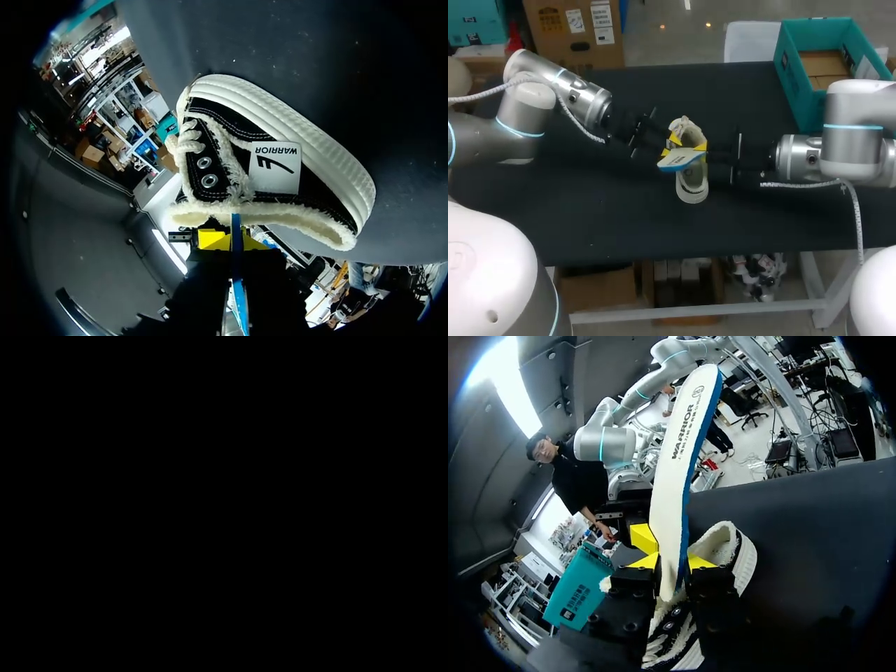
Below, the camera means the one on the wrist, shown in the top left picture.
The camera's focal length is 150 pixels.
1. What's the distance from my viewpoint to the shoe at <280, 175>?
9.2 centimetres.
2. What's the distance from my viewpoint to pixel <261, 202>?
8.8 centimetres.
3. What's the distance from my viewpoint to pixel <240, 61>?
9.9 centimetres.
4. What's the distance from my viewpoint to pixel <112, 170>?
237.2 centimetres.
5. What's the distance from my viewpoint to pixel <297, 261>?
115.0 centimetres.
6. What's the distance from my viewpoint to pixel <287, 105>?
10.2 centimetres.
